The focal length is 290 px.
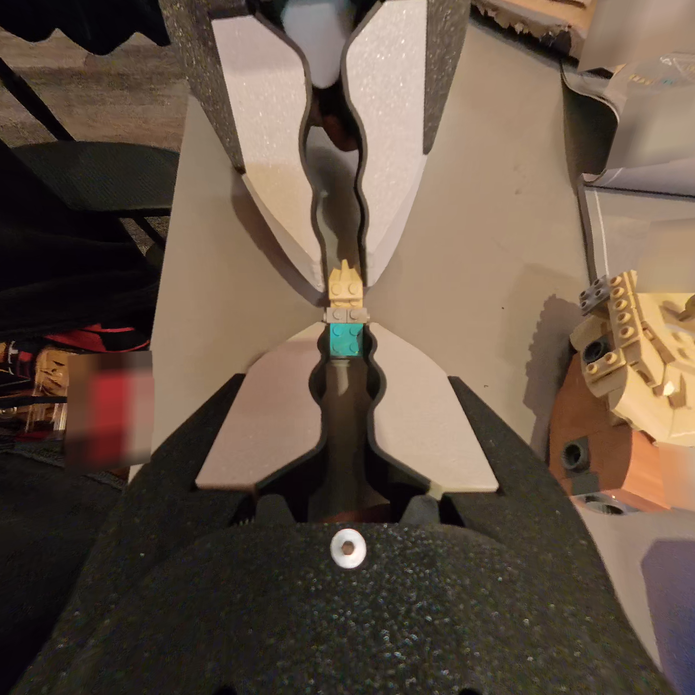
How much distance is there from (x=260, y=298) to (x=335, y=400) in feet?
0.24

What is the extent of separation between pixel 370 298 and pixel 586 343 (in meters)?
0.11

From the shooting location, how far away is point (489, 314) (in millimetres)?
168

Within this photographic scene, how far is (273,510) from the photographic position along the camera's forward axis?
5.8 cm

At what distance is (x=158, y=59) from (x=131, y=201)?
1847 mm

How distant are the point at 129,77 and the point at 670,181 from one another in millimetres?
2113

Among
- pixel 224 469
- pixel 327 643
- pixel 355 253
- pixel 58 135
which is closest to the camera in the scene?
pixel 327 643

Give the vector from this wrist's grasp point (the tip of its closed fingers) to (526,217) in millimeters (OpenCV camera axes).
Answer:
(115, -74, 44)

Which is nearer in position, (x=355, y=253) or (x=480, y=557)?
(x=480, y=557)

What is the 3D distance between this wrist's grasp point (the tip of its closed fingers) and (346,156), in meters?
0.13

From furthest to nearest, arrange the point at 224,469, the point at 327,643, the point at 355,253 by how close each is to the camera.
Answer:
the point at 355,253 > the point at 224,469 > the point at 327,643

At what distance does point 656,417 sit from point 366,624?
4.88 inches

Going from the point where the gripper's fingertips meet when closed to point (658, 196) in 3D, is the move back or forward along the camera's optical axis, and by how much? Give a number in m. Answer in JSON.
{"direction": "forward", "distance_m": 0.044}

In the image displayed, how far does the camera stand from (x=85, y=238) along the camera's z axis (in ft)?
0.80

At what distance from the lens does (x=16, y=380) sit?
16.3cm

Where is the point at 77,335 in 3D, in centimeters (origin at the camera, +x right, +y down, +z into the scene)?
(-18.1, -0.8, 19.6)

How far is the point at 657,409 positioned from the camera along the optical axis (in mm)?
104

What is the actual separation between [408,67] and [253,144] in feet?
0.19

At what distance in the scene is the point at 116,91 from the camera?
1.37m

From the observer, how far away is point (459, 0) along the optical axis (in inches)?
3.56

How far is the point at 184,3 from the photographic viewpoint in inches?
3.44

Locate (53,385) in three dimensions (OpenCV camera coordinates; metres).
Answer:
(-0.178, 0.023, 0.177)

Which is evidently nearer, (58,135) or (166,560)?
(166,560)

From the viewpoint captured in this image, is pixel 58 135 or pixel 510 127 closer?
pixel 510 127

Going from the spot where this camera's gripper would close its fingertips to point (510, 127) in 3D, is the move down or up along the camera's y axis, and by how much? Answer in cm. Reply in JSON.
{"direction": "up", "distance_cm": 14.9}

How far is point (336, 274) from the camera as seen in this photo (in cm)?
15.1

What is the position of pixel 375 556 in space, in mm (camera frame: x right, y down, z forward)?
(5, 35, 49)
